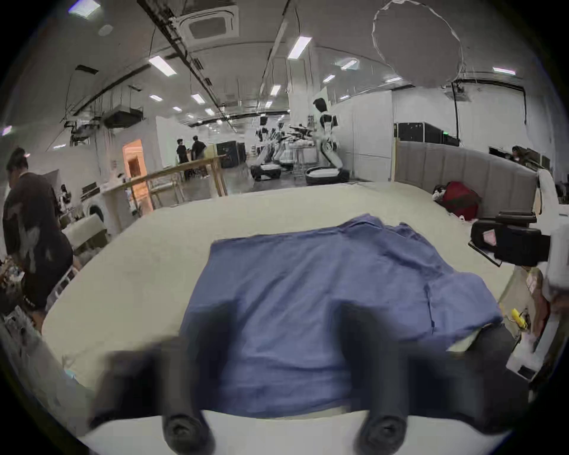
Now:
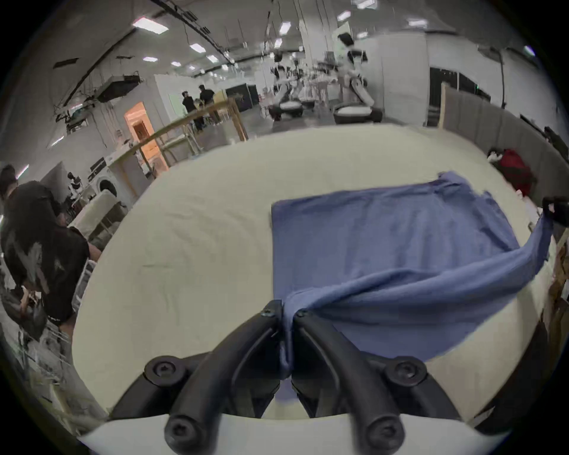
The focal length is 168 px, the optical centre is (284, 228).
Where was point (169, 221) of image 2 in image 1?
[145, 247]
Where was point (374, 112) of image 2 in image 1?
[341, 173]
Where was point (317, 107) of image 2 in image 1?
[295, 169]
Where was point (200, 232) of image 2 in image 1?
[164, 256]
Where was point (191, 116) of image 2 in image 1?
[181, 167]
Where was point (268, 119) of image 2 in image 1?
[249, 179]
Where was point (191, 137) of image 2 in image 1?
[177, 186]
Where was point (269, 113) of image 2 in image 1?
[250, 173]
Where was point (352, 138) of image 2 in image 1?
[298, 197]
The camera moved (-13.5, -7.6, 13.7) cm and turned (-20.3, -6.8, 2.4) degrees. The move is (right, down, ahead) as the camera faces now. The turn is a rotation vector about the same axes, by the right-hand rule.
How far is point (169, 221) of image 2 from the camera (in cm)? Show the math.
In image 1: (145, 247)
Lens distortion: too large to triangulate
Estimated depth: about 43.1 cm
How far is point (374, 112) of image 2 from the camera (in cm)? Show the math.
In image 1: (341, 173)
Lens distortion: too large to triangulate
Estimated depth: about 173.2 cm
